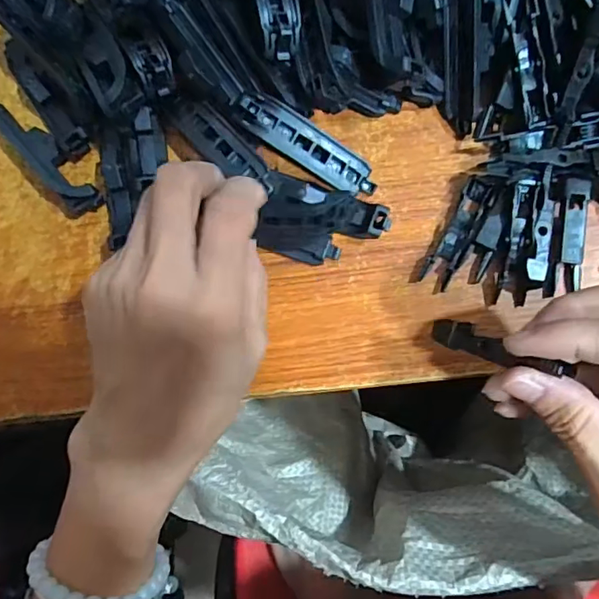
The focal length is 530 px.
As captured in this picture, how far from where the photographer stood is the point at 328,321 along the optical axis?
25.6 cm

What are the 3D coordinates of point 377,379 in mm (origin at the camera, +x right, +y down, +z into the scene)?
(37, 38, 250)

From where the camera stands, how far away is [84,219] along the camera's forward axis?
27.7cm

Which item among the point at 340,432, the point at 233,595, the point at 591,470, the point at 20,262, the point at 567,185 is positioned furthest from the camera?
the point at 233,595

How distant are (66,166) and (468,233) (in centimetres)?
20.6

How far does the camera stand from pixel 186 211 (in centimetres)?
19.5

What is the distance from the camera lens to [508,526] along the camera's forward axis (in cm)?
29.3

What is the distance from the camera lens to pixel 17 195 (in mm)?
282

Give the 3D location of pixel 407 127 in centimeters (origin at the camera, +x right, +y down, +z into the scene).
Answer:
(5.3, -8.3, 26.0)

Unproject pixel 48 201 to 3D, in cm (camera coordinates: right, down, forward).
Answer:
(-13.0, -5.0, 28.0)

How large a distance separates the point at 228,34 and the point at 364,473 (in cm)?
29.8

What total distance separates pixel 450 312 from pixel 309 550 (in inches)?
5.57

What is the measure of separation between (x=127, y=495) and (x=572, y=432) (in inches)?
6.51

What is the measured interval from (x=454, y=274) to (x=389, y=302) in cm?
3.3

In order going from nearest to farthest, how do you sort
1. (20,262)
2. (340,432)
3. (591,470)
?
(591,470), (20,262), (340,432)

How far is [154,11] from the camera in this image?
24.3cm

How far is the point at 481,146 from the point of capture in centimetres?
25.3

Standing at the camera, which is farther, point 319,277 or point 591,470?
point 319,277

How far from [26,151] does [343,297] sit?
0.173m

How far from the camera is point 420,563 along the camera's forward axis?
26.8cm

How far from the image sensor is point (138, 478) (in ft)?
0.680

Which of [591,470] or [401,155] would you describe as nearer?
[591,470]
